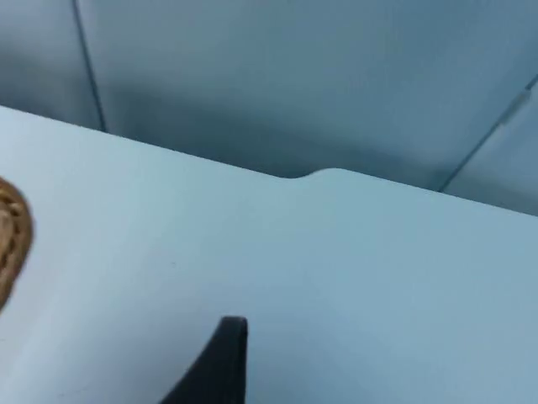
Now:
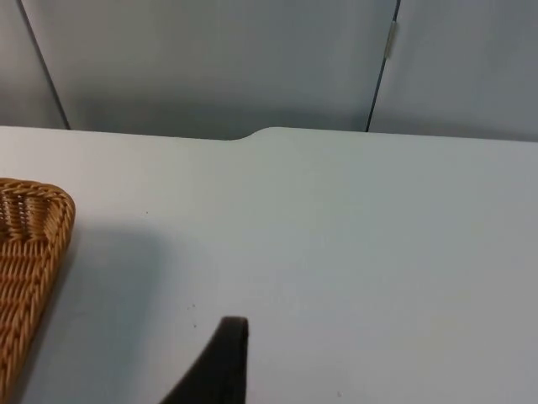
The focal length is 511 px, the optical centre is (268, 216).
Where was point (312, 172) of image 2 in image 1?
[375, 239]
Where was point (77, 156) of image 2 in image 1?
[106, 168]
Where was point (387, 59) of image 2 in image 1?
[498, 126]
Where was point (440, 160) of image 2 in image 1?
[528, 248]
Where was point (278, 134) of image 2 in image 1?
[342, 178]
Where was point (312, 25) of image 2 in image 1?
[417, 74]
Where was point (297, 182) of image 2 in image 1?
[355, 249]
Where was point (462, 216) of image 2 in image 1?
out of view
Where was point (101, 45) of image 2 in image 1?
[152, 43]
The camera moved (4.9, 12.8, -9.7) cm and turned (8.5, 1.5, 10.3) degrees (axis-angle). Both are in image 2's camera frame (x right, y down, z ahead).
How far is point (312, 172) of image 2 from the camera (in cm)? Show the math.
Same point in image 1: (375, 239)
Lens distortion: small
With the camera's turn undone = (375, 239) rotated by (-8.5, -1.5, -10.3) degrees = (372, 297)
Disparity in y = 297 − 172 = 125 px
Pixels from centre = 297 − 216 = 81 px
Depth = (focal length × move down − pixels from centre × move ahead) / disparity = (511 × 12.8 − 81 × (-9.7)) / 125 = (6540.8 − (-785.7)) / 125 = 7326.5 / 125 = 58.6 cm
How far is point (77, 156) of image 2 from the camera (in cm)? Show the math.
Same point in image 1: (106, 168)
Lens distortion: small
With the camera's turn undone = (106, 168) rotated by (-8.5, -1.5, -10.3) degrees = (92, 275)
Disparity in y = 275 − 156 = 119 px
Pixels from centre = 275 − 216 = 59 px
Depth = (focal length × move down − pixels from centre × move ahead) / disparity = (511 × 12.8 − 59 × (-9.7)) / 119 = (6540.8 − (-572.3)) / 119 = 7113.1 / 119 = 59.8 cm
